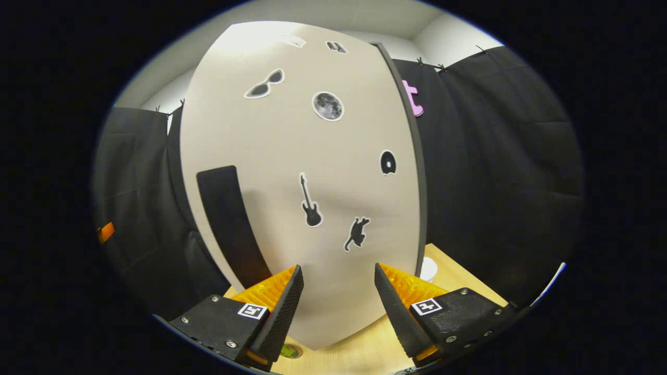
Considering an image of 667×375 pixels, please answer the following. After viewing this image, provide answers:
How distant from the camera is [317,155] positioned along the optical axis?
12.0 cm

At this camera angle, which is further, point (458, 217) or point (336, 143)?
point (458, 217)

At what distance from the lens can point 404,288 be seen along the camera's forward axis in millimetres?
88

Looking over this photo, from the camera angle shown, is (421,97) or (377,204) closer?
(377,204)

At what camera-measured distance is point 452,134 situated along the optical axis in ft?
1.050

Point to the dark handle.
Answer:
(229,224)

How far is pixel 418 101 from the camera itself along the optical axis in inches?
12.09

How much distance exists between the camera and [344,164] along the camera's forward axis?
0.127 metres

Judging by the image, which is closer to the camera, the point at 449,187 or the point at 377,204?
the point at 377,204

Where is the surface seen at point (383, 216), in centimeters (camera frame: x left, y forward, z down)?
(-4.3, 14.3, 2.5)

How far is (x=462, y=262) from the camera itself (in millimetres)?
367

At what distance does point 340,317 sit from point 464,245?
0.439 m

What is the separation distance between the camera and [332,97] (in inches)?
4.51

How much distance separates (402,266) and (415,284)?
7.2 centimetres

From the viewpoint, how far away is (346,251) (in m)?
0.141

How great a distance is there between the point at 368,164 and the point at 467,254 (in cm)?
49.8

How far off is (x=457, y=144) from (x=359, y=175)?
370 mm

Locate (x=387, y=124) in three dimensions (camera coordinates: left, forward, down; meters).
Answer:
(-0.045, 0.129, -0.066)
